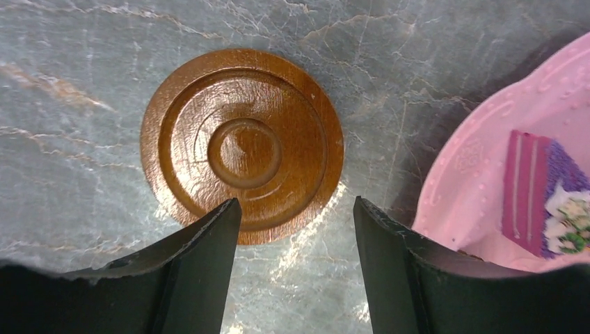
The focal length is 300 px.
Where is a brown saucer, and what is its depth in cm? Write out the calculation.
Position in the image: (242, 131)
Endpoints: (146, 112), (339, 176)
Size in pixels = sqrt((339 - 146)**2 + (176 - 112)**2) = 203 px
Real size ~ 11.0 cm
Distance = focal length * real size / size in pixels = 300 * 11.0 / 203 = 16.3 cm
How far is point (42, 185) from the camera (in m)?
0.170
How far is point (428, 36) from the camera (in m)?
0.165
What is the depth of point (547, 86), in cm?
16.5
